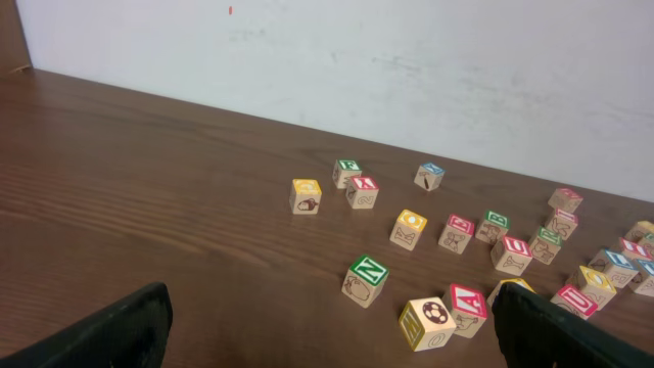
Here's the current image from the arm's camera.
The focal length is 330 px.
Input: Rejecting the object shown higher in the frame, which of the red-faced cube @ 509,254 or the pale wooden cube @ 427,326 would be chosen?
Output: The pale wooden cube.
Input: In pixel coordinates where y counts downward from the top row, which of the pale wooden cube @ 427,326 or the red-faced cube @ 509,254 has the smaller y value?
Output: The red-faced cube.
